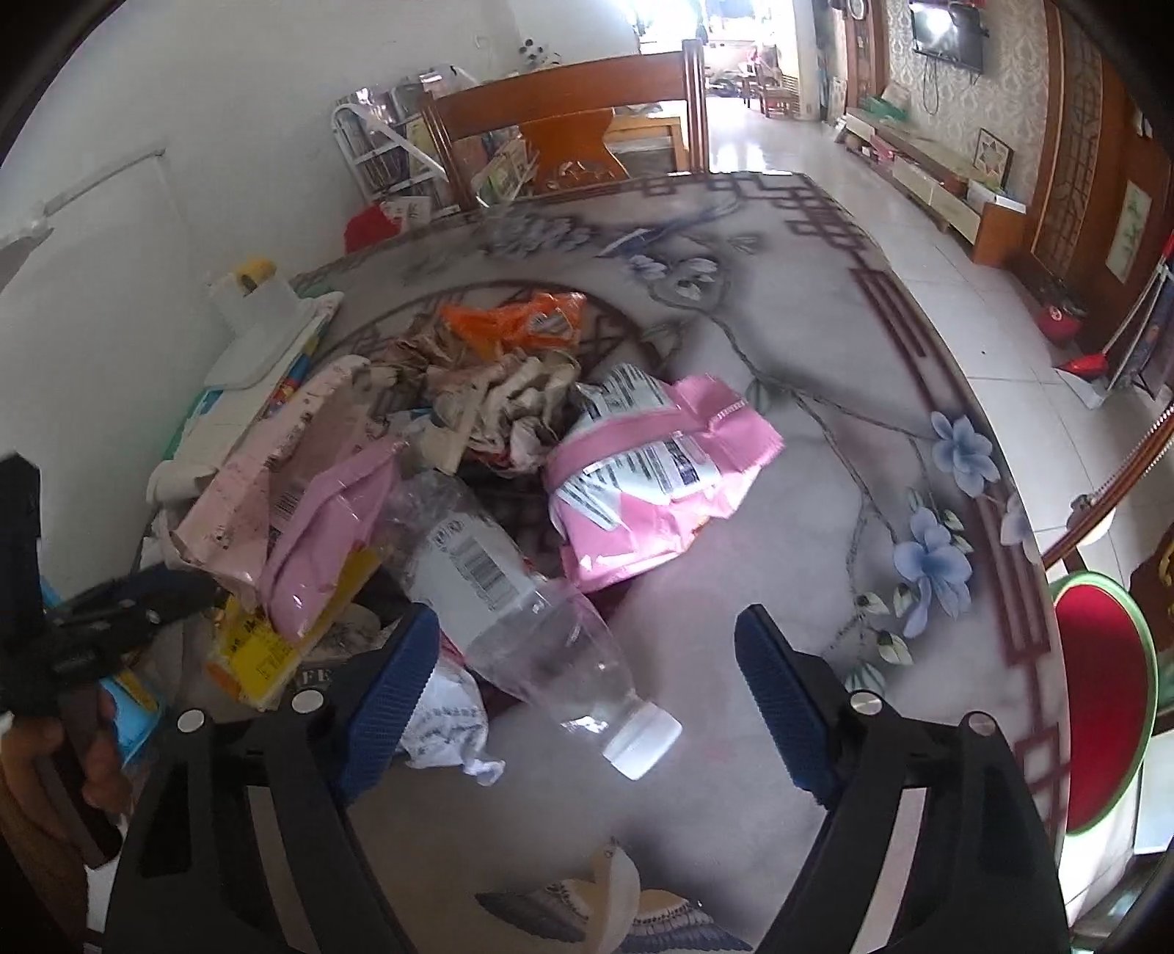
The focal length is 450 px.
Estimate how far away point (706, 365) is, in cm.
29.7
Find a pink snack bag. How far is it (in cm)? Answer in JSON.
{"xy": [654, 459], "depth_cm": 18.4}
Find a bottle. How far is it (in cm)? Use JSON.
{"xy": [532, 634], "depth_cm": 17.8}
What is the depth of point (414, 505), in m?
0.204
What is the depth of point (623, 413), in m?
0.190
